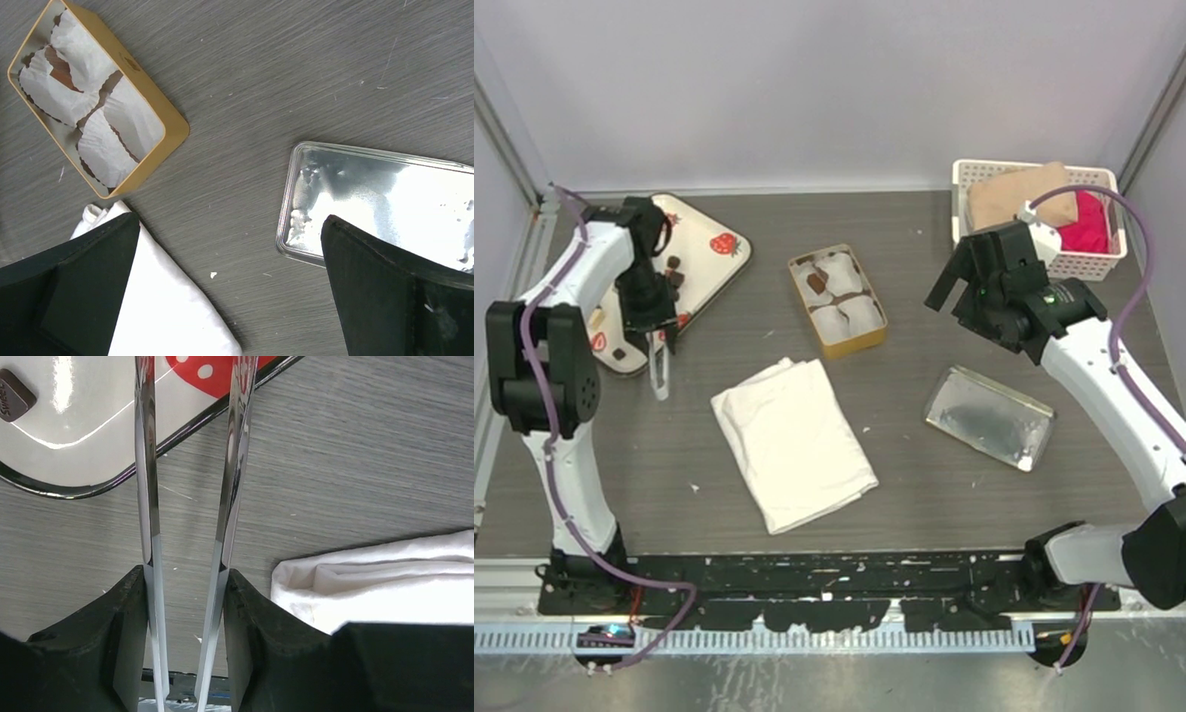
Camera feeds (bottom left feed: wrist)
| the chocolate at [6, 394] left-right relation to gripper | Left |
| sideways offset of the strawberry tray at [78, 437] from fingertips | 52 mm left |
| fingers to the strawberry tray at [78, 437] forward along the gripper's axis | 58 mm |
